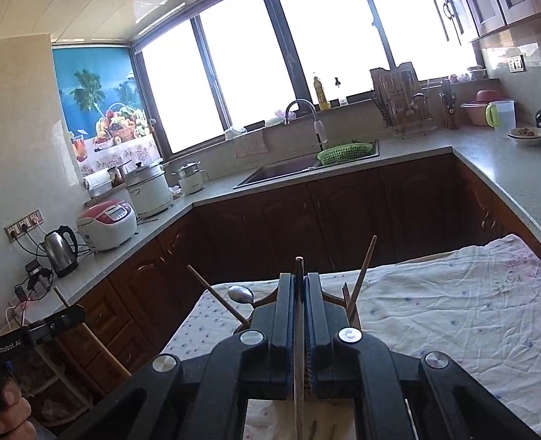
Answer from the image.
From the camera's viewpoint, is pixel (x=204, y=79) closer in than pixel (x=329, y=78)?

Nope

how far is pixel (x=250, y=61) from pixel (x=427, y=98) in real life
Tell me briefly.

Around 4 ft, point to point.

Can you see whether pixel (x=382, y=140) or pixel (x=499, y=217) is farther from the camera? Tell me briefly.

The more distant is pixel (x=382, y=140).

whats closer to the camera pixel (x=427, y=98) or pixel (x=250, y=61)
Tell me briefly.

Pixel (x=427, y=98) is closest.

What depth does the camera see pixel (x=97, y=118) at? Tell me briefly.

Roughly 6 ft from the viewpoint.

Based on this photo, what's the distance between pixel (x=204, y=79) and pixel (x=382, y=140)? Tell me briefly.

Around 5 ft, point to point.

